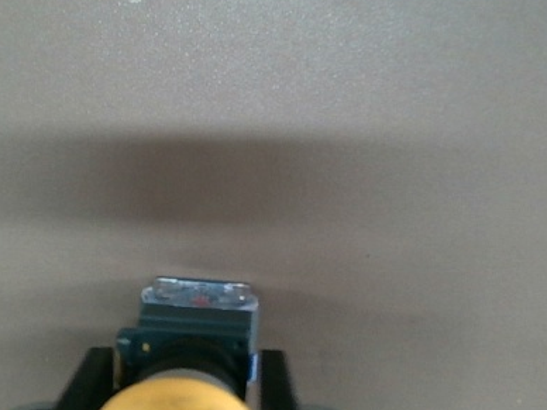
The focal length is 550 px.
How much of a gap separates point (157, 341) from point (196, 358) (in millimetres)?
14

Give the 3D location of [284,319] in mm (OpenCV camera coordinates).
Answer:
(3, 39, 188)

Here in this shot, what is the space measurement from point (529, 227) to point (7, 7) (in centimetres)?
18.4

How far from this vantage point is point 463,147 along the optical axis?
0.598 ft

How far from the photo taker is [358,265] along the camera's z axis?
18.7cm

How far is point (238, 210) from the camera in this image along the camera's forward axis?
0.180 meters

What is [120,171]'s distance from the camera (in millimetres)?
174

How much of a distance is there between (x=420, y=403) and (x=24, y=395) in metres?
0.139

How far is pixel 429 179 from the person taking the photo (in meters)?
0.183

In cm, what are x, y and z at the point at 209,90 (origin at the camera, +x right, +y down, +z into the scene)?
(-2.1, -3.6, 17.2)

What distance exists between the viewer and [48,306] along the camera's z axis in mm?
180

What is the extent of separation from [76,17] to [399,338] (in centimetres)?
15.1

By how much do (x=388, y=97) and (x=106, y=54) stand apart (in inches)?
3.58

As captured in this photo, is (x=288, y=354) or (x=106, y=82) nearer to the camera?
(x=106, y=82)

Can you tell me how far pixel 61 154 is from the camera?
0.171 metres

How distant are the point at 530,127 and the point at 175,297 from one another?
12.6 cm

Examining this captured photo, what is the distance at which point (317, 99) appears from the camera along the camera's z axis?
0.575 feet

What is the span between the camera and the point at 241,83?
6.78 inches

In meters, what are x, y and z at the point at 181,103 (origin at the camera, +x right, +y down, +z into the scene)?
(-0.030, -0.033, 0.172)
